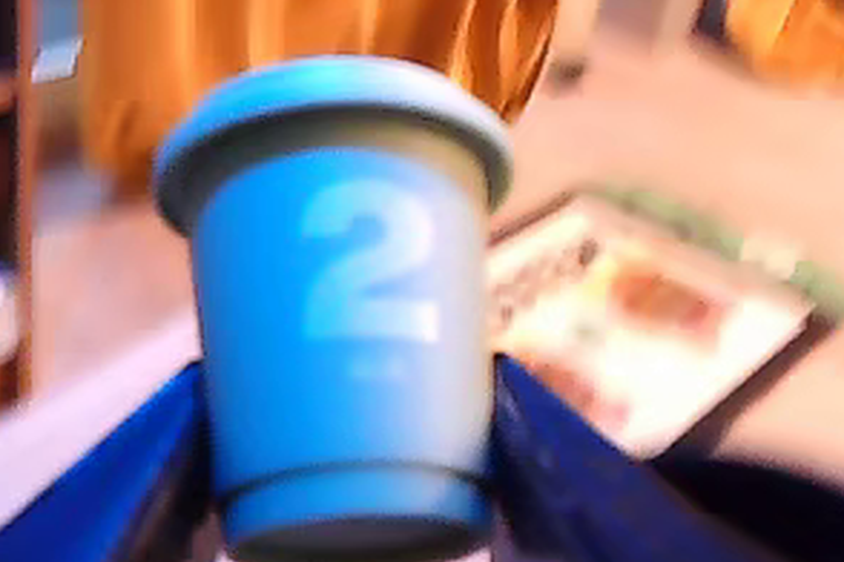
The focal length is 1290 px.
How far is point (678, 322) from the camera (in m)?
1.713
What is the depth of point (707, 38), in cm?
262.5
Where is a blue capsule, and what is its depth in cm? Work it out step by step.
Position in the image: (334, 308)
Edges: (199, 315), (486, 315)
Apparent size = 486 − 199 = 287 px
True size ≈ 2.6 cm
Distance = focal length × true size ÷ apparent size = 1290 × 2.6 ÷ 287 = 11.7 cm
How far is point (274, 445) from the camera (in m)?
0.109
